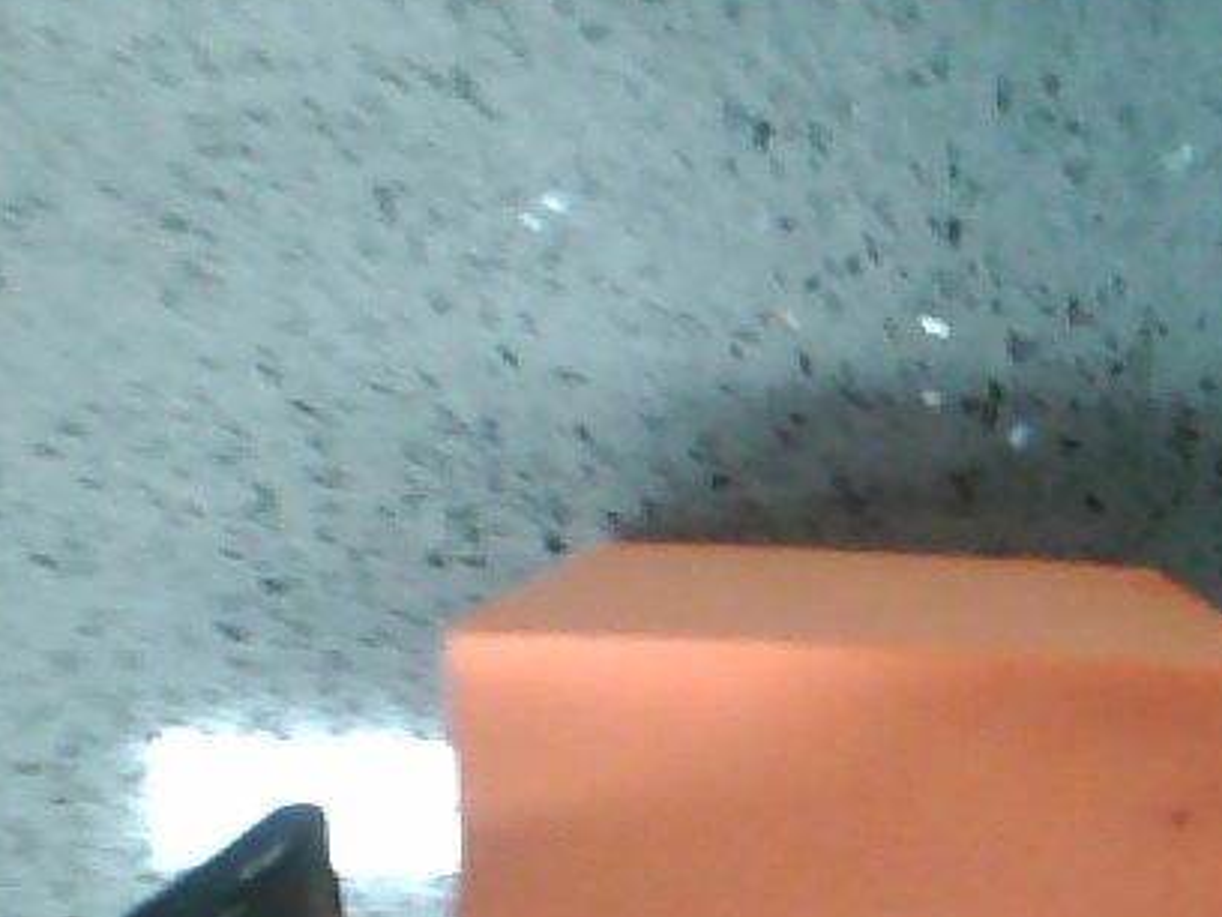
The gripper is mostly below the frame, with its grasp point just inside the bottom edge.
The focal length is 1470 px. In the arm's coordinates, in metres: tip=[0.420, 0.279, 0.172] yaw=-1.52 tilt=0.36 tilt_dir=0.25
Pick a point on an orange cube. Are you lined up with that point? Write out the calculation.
Orange cube: pixel (879, 864)
Going straight down, the gripper lands at: (863, 903)
Error right in the image: about 0.002 m
Error up in the image: about 0.006 m
Image right, in the arm's axes = (cos(yaw), sin(yaw)) = (cos(-1.52), sin(-1.52)) = (0.051, -0.999)
Image up, in the arm's axes = (-sin(yaw), cos(yaw)) = (0.999, 0.051)
Move = error right * image right + error up * image up = 0.002 * (0.051, -0.999) + 0.006 * (0.999, 0.051) = (0.006, -0.002) m
New position = tip + move = (0.420, 0.279) + (0.006, -0.002) = (0.426, 0.277) m
Length of the move = sqrt(0.006^2 + (-0.002)^2) = 0.006 m
Lined up (within 0.02 m)? 0.006 < 0.02, so yes
